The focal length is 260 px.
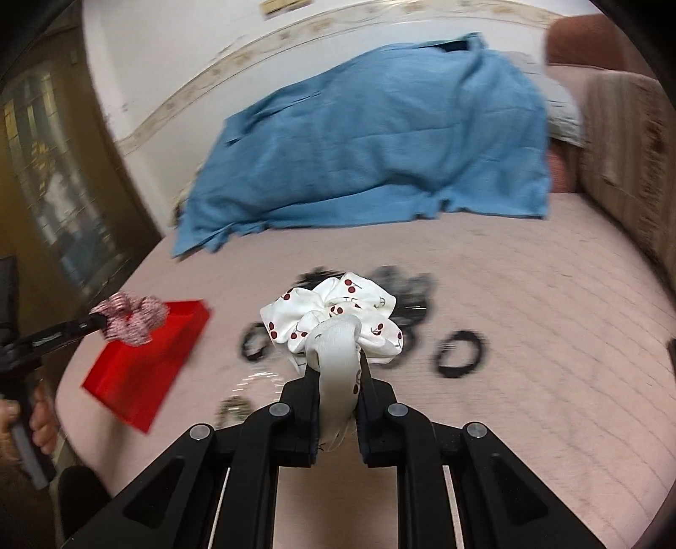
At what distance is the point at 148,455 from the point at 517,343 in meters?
0.460

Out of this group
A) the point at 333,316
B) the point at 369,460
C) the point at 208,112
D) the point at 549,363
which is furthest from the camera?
the point at 208,112

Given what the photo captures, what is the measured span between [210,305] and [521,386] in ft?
1.562

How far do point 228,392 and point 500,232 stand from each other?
1.543 feet

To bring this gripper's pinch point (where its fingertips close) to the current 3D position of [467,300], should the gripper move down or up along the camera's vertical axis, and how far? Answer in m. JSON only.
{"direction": "up", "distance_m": 0.026}

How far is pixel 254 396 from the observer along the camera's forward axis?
0.887 feet

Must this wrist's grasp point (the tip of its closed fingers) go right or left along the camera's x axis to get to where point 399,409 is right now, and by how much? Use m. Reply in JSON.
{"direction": "right", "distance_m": 0.020}

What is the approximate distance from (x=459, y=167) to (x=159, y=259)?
2.923 ft

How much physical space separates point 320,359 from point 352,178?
0.493m

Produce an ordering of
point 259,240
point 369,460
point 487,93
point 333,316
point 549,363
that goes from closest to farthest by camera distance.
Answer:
1. point 369,460
2. point 333,316
3. point 549,363
4. point 487,93
5. point 259,240

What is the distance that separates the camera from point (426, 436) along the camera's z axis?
0.062 m

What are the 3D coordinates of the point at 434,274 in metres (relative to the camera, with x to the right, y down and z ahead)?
(0.140, -0.023, 0.339)

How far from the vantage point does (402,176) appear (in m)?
0.480

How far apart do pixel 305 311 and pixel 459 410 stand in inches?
6.89

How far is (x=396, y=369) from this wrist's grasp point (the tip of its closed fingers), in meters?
0.146

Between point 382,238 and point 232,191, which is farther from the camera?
point 232,191

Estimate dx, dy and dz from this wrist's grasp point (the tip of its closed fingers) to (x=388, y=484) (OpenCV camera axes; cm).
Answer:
(4.4, 12.1, 3.6)

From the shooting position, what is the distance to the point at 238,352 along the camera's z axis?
32.9 cm

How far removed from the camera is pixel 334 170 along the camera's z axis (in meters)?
0.505

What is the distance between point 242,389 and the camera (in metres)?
0.282

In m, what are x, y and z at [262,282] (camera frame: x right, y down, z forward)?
(-0.125, -0.016, 0.441)

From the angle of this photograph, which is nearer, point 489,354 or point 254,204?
point 489,354

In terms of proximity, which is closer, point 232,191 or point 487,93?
point 487,93

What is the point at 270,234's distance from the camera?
0.585 meters

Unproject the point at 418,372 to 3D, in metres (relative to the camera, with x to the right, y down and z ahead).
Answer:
(0.085, 0.082, 0.242)

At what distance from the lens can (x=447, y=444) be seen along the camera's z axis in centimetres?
6.2

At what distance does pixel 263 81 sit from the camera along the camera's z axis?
660 mm
